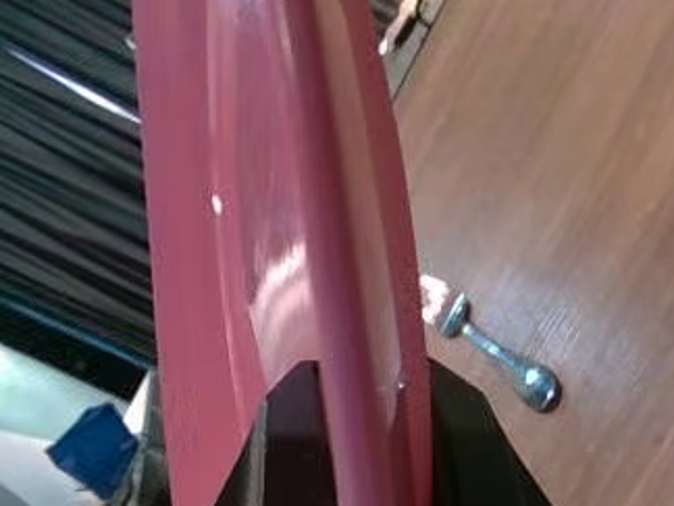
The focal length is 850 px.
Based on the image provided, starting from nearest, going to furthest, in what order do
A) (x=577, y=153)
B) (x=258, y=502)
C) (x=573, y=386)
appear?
(x=258, y=502), (x=573, y=386), (x=577, y=153)

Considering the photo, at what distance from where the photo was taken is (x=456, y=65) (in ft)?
2.305

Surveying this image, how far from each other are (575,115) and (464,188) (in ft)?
0.377

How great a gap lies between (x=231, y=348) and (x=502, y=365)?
23.3 centimetres

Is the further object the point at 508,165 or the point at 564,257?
the point at 508,165

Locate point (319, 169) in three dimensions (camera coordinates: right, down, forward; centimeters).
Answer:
(-0.2, -0.7, 7.5)

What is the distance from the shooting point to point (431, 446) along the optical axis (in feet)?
0.254

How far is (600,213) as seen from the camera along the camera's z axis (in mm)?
368

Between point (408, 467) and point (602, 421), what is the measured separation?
243 mm

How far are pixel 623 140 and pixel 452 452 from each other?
0.330 meters

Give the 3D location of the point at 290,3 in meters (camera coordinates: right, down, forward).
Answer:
(-0.004, -0.023, 0.079)

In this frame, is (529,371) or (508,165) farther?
(508,165)

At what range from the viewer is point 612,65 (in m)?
0.425

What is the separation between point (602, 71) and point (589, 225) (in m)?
0.102

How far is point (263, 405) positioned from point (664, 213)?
0.905 ft

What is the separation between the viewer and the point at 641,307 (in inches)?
12.18

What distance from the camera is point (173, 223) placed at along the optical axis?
0.191 m

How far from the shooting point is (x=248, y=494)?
72 mm

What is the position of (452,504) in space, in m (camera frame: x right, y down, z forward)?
(0.010, 0.021, 0.072)

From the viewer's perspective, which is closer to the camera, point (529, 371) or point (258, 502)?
point (258, 502)

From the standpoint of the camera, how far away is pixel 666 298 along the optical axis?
29.8 cm

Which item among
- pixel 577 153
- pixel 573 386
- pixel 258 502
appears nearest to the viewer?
pixel 258 502

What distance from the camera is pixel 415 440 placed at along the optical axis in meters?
0.075
